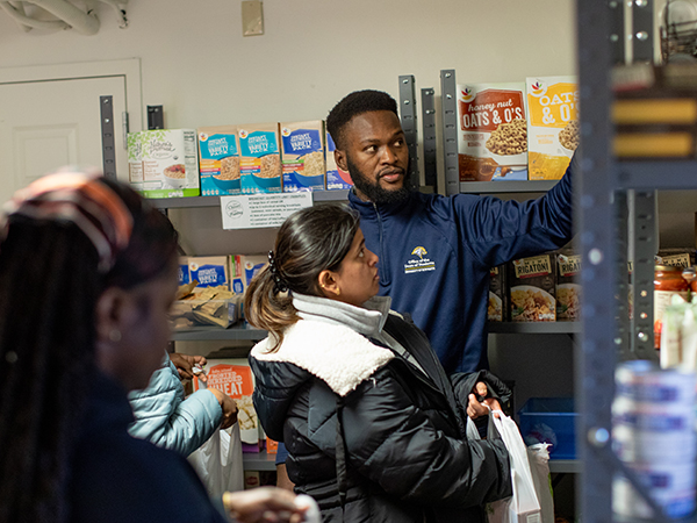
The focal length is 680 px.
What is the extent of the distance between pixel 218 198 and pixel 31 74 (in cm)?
138

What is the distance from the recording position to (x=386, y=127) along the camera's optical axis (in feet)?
8.28

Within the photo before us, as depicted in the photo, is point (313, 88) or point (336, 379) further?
point (313, 88)

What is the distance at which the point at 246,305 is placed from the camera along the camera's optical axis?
1949mm

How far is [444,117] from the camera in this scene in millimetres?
2619

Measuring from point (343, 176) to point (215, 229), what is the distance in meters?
0.90

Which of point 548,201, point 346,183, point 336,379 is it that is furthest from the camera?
point 346,183

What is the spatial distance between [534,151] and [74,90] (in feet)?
7.41

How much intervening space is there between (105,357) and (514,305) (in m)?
2.08

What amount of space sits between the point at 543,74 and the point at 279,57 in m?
1.23

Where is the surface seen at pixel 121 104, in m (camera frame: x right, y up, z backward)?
(-1.12, 0.78, -3.33)

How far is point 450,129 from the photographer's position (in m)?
2.60

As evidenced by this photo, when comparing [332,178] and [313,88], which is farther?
[313,88]

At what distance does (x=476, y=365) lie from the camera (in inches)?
98.1

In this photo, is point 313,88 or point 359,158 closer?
point 359,158

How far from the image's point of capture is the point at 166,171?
2.78 m

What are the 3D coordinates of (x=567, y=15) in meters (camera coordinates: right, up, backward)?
(0.99, 1.11, -3.10)

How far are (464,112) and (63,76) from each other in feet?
6.71

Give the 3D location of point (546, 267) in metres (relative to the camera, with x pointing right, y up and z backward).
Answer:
(0.75, -0.02, -2.60)

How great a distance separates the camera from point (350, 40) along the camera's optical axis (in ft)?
10.5

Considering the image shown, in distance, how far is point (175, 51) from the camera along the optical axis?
331 cm

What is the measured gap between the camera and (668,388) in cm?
81

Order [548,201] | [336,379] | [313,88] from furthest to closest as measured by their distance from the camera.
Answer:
[313,88] → [548,201] → [336,379]
